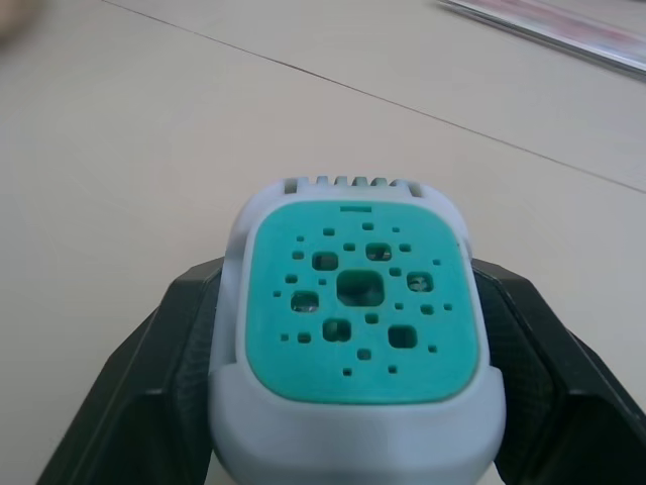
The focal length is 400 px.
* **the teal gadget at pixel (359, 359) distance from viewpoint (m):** 0.064
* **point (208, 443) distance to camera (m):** 0.066
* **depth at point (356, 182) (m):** 0.094
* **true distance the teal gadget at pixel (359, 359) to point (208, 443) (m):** 0.029
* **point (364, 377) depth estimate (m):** 0.061
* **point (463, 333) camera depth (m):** 0.066
